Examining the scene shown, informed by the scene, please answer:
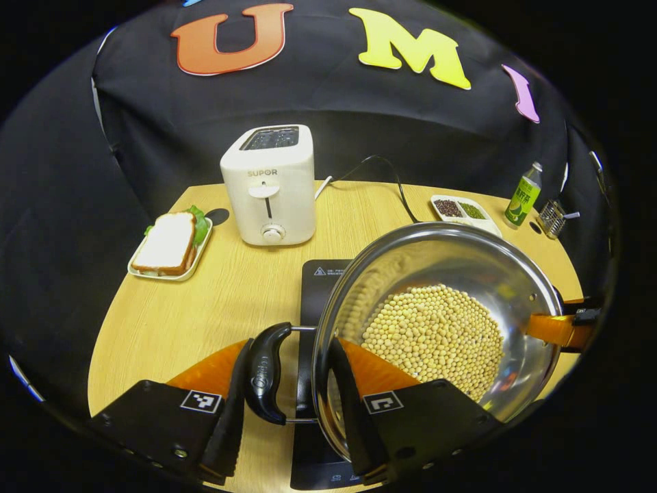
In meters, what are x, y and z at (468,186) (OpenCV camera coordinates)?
(0.460, -0.217, 0.581)

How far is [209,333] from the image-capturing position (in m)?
0.216

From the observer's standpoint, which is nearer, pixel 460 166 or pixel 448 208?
pixel 448 208

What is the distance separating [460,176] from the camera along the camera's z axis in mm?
553

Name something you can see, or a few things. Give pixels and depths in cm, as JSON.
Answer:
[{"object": "side handle", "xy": [267, 373], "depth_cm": 9.9}]

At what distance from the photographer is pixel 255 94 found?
0.354m

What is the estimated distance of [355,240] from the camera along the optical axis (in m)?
0.351

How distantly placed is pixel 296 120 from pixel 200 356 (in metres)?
0.530

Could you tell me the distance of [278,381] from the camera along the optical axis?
0.325 ft

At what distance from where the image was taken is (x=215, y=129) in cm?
39.8

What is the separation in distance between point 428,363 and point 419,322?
1.85 inches

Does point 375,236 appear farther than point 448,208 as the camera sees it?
No

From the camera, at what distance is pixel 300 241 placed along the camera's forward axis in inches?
12.72

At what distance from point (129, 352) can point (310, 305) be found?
26.7 cm

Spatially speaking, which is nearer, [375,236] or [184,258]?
[184,258]

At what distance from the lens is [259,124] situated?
0.412m

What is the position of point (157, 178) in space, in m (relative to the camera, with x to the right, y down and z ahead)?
(-0.476, -0.228, 0.454)

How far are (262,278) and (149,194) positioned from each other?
21.28 inches
